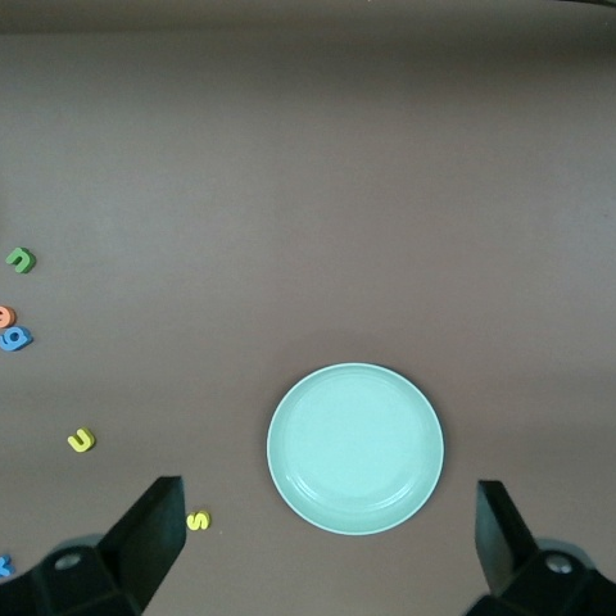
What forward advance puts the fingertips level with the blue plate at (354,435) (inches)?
15.7
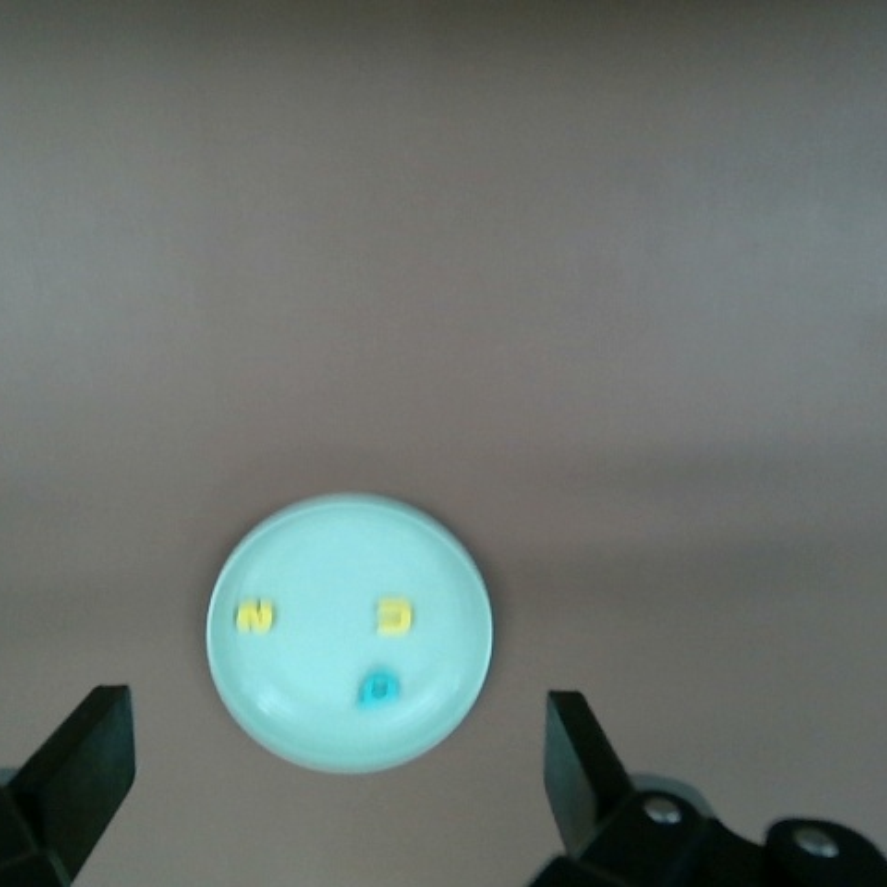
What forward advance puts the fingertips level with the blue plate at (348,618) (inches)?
13.4
